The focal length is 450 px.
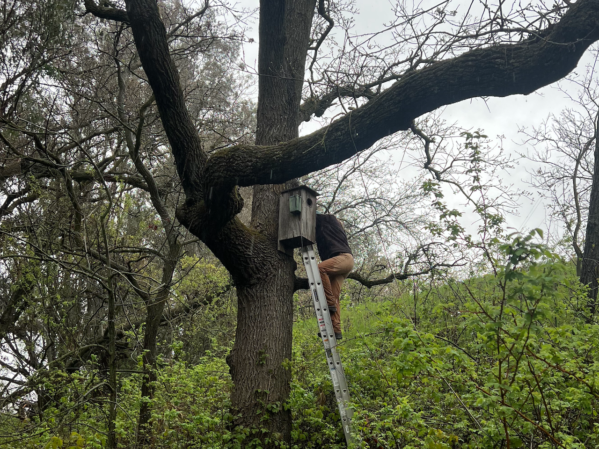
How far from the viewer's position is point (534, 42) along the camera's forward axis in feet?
10.8

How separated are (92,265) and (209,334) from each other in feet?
12.0

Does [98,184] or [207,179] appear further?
[98,184]

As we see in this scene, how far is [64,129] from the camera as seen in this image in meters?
6.07

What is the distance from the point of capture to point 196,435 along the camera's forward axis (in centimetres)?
428

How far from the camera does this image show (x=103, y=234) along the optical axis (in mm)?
4258

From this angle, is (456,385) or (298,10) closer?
(456,385)

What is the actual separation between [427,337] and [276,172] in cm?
223

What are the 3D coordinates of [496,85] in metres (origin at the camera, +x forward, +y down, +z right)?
(3.44, -1.06, 1.50)

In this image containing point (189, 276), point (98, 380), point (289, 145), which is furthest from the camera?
point (189, 276)

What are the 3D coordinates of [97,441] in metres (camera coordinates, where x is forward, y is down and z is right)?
(3.64, 1.72, -1.60)

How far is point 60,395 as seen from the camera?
261 inches

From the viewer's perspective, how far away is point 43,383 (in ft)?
18.1

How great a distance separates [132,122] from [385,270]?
4949 millimetres

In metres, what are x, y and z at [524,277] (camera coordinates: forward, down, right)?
(2.25, 0.26, 1.13)

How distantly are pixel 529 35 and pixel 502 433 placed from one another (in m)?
2.97

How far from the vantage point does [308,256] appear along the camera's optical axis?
510 cm

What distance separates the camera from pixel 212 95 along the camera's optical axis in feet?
27.1

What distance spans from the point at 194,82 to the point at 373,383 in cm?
729

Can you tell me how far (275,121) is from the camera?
5.83 m

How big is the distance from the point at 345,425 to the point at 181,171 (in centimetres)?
304

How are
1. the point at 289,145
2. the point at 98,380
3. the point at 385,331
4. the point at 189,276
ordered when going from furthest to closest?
the point at 189,276 > the point at 98,380 > the point at 289,145 > the point at 385,331

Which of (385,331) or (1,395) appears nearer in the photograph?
(385,331)
